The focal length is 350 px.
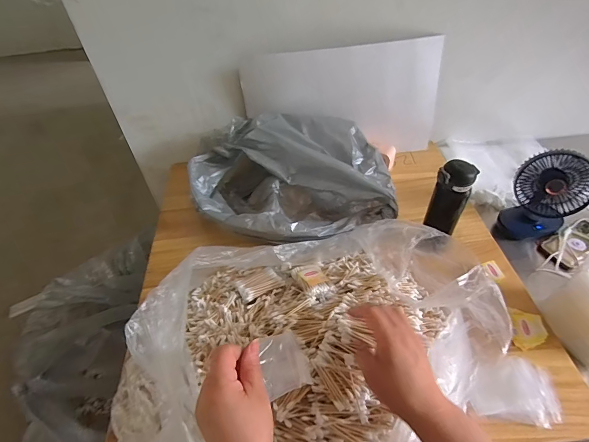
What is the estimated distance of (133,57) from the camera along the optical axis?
2.633 ft

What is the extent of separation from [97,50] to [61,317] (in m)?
0.833

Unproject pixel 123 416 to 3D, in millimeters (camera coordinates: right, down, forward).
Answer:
(-261, 297, 530)

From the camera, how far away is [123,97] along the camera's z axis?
86.0 centimetres

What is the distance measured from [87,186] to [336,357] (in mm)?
1632

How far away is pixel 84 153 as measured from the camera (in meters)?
1.792

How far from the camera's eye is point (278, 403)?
444 mm

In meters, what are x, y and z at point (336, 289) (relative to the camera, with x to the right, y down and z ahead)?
(0.071, 0.115, 0.584)

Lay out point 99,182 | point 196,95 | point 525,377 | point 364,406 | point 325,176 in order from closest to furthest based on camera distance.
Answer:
1. point 364,406
2. point 525,377
3. point 325,176
4. point 196,95
5. point 99,182

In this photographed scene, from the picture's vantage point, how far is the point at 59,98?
6.976 feet

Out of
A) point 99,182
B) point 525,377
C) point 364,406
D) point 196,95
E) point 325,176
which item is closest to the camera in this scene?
point 364,406

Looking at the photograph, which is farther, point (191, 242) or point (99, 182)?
point (99, 182)

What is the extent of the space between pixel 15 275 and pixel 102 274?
516mm

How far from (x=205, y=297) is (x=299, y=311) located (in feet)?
0.613

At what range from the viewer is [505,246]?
84.8 cm

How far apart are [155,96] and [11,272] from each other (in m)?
1.040

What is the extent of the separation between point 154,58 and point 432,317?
81.2 centimetres

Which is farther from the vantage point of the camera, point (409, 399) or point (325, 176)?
point (325, 176)

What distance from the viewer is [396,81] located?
0.892 metres

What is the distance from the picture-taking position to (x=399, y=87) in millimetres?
901

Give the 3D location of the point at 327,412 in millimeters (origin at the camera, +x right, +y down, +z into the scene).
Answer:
(43, 250, 453)

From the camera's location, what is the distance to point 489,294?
1.542 feet

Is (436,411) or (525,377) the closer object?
(436,411)
